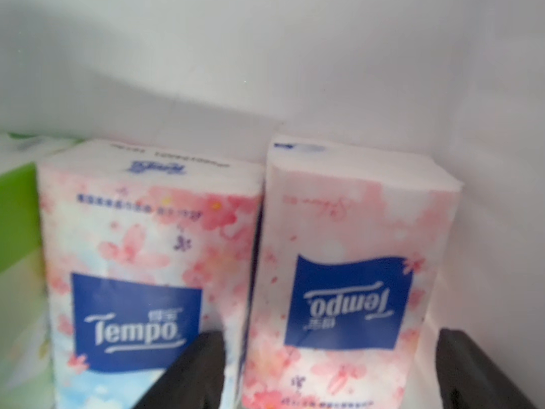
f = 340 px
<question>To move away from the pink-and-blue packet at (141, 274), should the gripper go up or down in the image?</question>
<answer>down</answer>
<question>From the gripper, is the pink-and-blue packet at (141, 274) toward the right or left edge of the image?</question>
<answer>left</answer>
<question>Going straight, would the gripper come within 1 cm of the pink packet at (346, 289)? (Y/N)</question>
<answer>N</answer>
